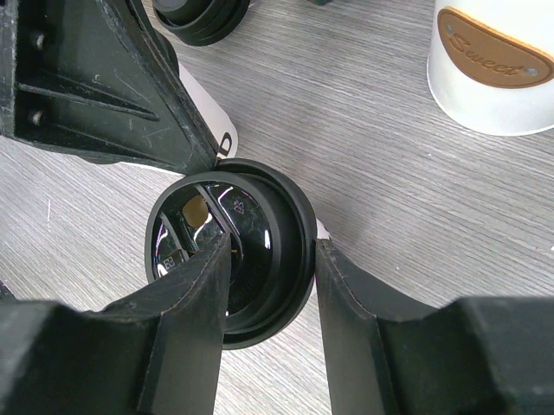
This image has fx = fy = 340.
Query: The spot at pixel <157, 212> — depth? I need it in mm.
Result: 158
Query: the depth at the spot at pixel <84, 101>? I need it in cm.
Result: 12.6
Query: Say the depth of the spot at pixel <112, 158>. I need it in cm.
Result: 14.3
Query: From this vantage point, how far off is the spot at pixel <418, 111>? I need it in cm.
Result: 24.4
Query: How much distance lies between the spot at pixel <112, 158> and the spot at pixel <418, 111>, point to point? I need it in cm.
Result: 20.5
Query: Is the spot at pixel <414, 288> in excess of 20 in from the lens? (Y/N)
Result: N
